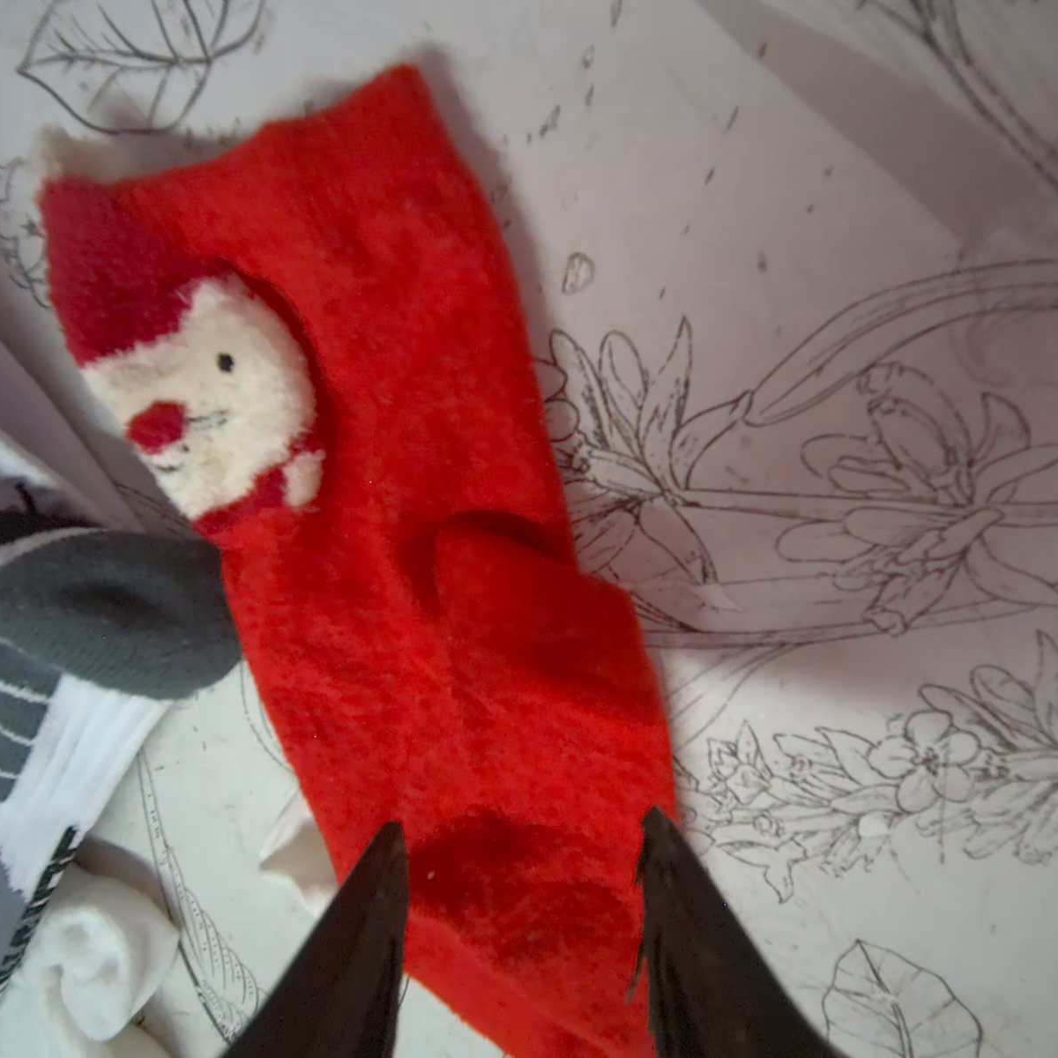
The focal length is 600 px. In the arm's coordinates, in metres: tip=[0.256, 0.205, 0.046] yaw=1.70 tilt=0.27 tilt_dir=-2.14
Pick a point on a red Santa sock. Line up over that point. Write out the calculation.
Red Santa sock: pixel (453, 666)
Spot straight below the gripper: (555, 740)
Offset right in the image ≈ -0.020 m
Offset up in the image ≈ 0.016 m
Image right, in the arm's axes = (cos(yaw), sin(yaw)) = (cos(1.70), sin(1.70)) = (-0.129, 0.992)
Image up, in the arm's axes = (-sin(yaw), cos(yaw)) = (-0.992, -0.129)
Move = offset right × image right + offset up × image up = -0.020 × (-0.129, 0.992) + 0.016 × (-0.992, -0.129) = (-0.013, -0.022) m
New position = tip + move = (0.256, 0.205) + (-0.013, -0.022) = (0.243, 0.183) m
Distance to move = √((-0.013)² + (-0.022)²) = 0.026 m
Lined up already (within 0.02 m)? 0.026 ≥ 0.02, so no
